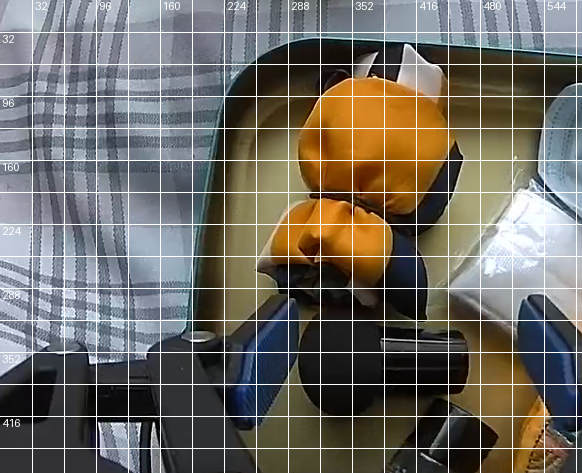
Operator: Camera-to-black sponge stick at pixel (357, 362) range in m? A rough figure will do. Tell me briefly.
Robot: Around 0.19 meters.
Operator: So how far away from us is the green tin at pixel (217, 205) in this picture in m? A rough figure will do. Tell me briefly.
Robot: It's 0.23 meters away.
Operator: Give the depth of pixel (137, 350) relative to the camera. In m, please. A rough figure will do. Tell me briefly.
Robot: Approximately 0.24 meters.
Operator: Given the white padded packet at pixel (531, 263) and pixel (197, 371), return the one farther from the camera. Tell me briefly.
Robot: The white padded packet at pixel (531, 263) is further away.
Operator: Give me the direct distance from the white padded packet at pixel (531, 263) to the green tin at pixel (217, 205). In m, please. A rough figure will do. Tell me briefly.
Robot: That's roughly 0.12 meters.
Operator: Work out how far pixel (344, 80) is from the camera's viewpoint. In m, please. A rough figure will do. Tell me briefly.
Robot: Depth: 0.22 meters.
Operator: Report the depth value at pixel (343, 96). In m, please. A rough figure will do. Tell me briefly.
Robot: Depth: 0.21 meters.
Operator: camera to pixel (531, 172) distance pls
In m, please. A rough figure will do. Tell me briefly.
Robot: Roughly 0.24 meters.
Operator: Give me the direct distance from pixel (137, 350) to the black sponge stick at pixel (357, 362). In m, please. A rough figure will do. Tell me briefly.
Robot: Somewhere around 0.10 meters.
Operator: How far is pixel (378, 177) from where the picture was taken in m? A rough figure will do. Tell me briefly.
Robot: I'd estimate 0.20 meters.
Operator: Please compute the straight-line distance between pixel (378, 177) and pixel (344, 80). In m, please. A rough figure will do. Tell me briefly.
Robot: approx 0.04 meters
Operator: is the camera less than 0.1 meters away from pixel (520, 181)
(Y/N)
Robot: N
